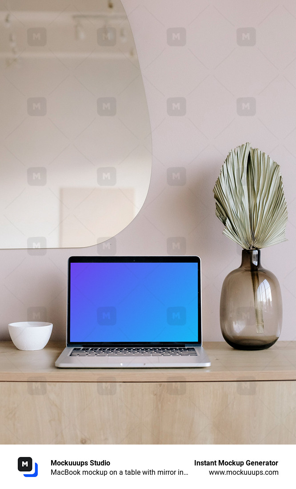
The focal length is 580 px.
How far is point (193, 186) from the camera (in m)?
1.477
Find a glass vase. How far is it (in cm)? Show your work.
Position in the image: (250, 305)
Edge pixels: (250, 249), (250, 349)
Span in the image = 349 - 249 = 100 px
True span: about 22.8 cm
Distance = focal length * true span / span in the image = 580 * 22.8 / 100 = 132.2 cm
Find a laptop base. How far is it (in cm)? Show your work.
Position in the image: (132, 361)
Edge pixels: (56, 361), (209, 361)
Span in the image = 209 - 56 = 153 px
True span: about 31.7 cm
Distance = focal length * true span / span in the image = 580 * 31.7 / 153 = 120.2 cm
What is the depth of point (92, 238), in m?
1.465
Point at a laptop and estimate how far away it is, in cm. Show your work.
Position in the image: (134, 313)
Edge pixels: (67, 314), (200, 310)
Span in the image = sqrt((200 - 67)^2 + (314 - 310)^2) = 133 px
True span: about 31.3 cm
Distance = focal length * true span / span in the image = 580 * 31.3 / 133 = 136.5 cm
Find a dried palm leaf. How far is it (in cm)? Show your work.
Position in the image: (251, 206)
Edge pixels: (246, 142), (263, 330)
Span in the image = sqrt((263 - 246)^2 + (330 - 142)^2) = 189 px
True span: about 44.0 cm
Distance = focal length * true span / span in the image = 580 * 44.0 / 189 = 135.0 cm
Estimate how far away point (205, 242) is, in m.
1.471
